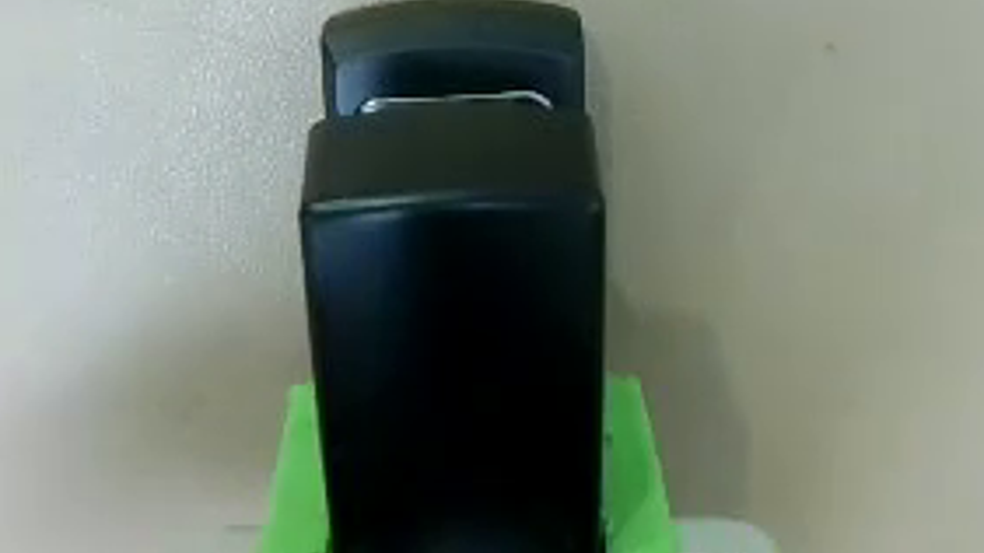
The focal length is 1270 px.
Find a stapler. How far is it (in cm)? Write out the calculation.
Location: (460, 320)
Endpoints: (321, 438), (604, 432)
Span in the image = sqrt((604 - 321)**2 + (438 - 432)**2) = 283 px
Actual span ~ 2.6 cm
Distance = focal length * actual span / span in the image = 1270 * 2.6 / 283 = 11.7 cm
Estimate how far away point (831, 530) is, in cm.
17.9
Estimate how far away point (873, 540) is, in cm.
18.0
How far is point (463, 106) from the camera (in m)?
0.118
